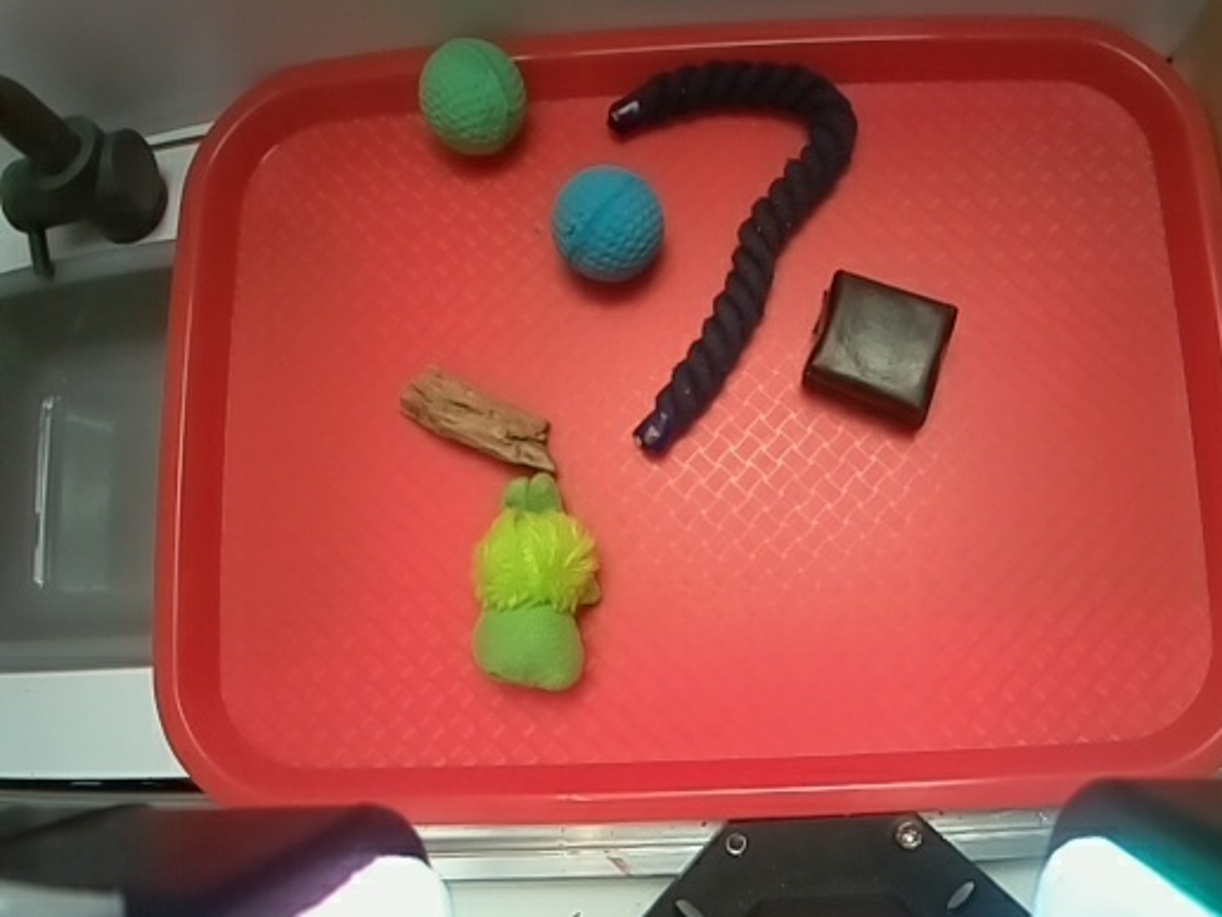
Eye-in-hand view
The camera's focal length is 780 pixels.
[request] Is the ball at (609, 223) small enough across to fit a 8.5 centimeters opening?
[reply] yes
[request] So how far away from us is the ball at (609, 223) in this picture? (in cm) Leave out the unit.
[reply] 27
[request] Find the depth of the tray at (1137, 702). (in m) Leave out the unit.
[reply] 0.28
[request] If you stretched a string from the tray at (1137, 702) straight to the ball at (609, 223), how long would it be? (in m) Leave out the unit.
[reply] 0.25
